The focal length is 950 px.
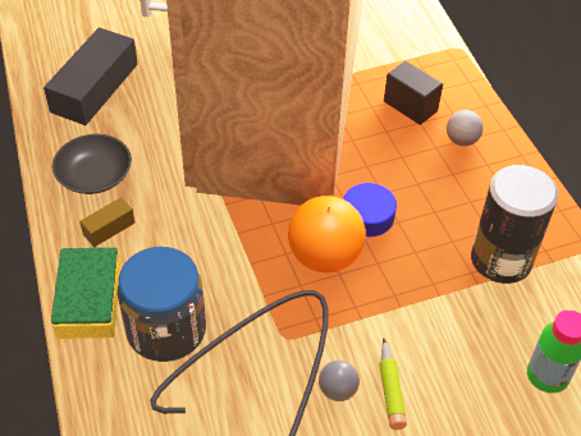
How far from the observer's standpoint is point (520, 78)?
2.589 metres

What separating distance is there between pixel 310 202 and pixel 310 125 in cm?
8.1

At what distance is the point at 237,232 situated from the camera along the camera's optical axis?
3.482ft

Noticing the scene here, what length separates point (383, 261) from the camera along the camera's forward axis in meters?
1.040

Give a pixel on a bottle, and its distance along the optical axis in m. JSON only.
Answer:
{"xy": [558, 352], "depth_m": 0.893}

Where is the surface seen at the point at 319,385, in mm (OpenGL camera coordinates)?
(28, -162, -922)

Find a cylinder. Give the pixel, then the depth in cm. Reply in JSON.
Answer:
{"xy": [373, 206], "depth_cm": 105.5}

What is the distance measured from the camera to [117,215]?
1039 mm

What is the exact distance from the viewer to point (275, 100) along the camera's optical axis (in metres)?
0.964

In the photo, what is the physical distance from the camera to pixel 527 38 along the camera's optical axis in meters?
2.691

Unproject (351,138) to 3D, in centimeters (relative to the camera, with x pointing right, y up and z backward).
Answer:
(7.3, 9.6, -115.5)

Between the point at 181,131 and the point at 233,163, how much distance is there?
0.068 meters

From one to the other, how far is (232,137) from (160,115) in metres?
0.192

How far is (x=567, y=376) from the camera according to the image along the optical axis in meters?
0.921

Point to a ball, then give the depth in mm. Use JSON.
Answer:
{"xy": [338, 380], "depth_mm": 905}

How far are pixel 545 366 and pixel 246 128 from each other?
382mm

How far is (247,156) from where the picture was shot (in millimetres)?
1036
